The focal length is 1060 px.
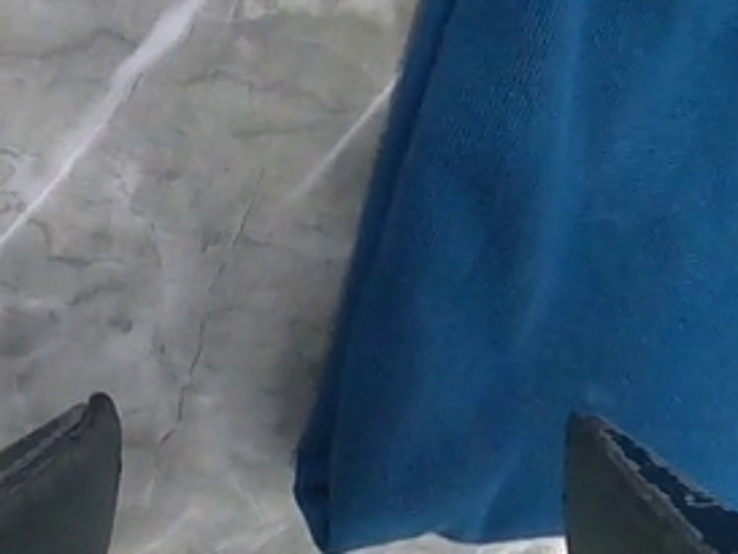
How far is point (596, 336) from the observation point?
17.6 cm

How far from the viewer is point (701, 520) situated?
101 millimetres

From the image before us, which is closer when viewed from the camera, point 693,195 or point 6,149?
point 6,149

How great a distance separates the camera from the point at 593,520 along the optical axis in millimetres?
126

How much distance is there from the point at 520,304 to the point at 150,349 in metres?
0.057

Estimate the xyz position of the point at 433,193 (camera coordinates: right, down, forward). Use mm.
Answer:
(10, -12, 158)

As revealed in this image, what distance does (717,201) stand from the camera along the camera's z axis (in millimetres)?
173

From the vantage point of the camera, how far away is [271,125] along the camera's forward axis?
0.495 feet

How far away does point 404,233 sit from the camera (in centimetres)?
15.9

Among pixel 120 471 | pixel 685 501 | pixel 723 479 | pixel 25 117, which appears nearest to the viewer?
pixel 685 501

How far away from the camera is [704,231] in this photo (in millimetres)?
175

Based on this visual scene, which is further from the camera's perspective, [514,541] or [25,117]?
[514,541]

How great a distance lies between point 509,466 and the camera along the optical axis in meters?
0.180

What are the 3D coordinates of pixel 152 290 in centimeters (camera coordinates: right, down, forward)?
(-3.2, 0.2, 15.6)

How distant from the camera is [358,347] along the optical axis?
6.44 inches

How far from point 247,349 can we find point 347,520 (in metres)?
0.032

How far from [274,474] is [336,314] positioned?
3.1 centimetres

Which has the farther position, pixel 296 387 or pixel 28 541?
pixel 296 387

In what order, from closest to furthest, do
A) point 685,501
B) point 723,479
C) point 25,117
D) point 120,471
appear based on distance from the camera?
point 685,501 → point 25,117 → point 120,471 → point 723,479

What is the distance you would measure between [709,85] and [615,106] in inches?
0.66

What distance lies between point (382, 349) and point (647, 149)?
0.168 feet

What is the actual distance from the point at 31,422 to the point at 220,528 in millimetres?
39

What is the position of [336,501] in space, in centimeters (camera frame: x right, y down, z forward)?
(-0.5, 3.6, 17.0)
